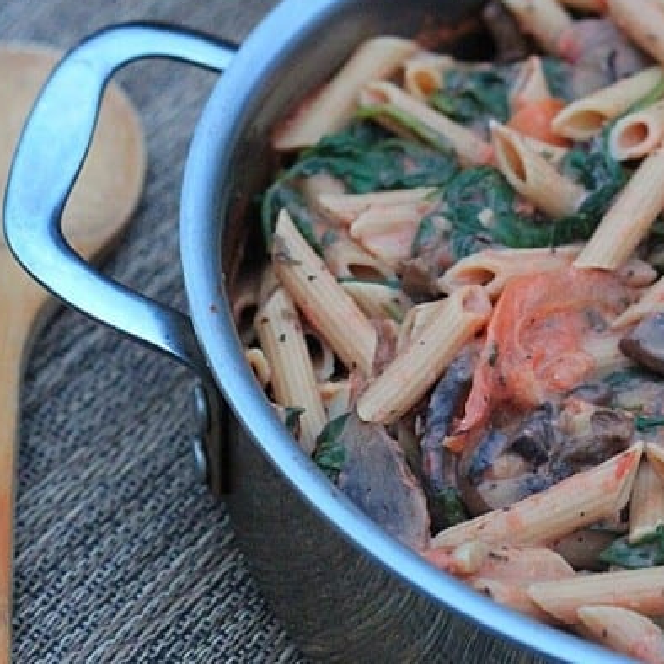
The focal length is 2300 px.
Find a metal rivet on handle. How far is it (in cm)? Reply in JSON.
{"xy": [201, 410], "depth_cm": 51.9}
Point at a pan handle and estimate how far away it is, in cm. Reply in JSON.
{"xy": [54, 186], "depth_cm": 52.3}
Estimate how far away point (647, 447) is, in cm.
49.8
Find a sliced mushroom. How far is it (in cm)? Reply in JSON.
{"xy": [540, 452], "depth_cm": 50.4}
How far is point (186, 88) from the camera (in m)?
0.678
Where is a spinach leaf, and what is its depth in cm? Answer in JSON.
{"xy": [356, 171], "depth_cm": 57.8}
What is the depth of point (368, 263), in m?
0.555
